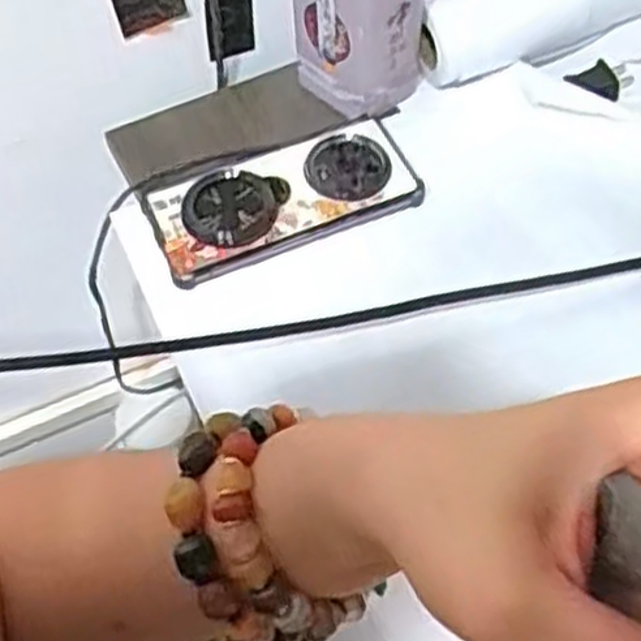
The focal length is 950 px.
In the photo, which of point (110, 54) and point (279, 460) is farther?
point (110, 54)

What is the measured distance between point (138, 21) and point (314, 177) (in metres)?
0.160

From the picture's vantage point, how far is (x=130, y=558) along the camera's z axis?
13.71 inches

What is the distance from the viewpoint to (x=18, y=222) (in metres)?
0.701

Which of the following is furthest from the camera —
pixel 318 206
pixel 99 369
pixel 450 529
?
pixel 99 369

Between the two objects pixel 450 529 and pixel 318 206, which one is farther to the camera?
pixel 318 206

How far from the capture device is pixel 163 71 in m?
0.653

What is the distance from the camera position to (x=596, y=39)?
0.670 metres

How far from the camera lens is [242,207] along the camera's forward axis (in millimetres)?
586

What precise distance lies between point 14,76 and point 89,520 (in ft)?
1.226

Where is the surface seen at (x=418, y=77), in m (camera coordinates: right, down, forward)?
(0.068, -0.169, 0.659)

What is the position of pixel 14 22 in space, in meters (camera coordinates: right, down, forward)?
(-0.193, -0.188, 0.592)

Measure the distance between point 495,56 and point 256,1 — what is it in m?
0.168

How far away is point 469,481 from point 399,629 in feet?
0.773

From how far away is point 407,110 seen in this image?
0.655m

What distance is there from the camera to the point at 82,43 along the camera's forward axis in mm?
618

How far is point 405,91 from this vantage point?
654 millimetres

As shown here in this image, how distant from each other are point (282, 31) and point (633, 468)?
1.729 feet

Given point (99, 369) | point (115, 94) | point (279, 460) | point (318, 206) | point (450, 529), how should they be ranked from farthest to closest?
1. point (99, 369)
2. point (115, 94)
3. point (318, 206)
4. point (279, 460)
5. point (450, 529)

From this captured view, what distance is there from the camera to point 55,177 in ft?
2.251

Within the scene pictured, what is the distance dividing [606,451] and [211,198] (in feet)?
1.358

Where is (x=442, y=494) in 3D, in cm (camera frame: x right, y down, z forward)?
(2.9, 4.2, 23.4)

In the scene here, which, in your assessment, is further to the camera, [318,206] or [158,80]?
[158,80]
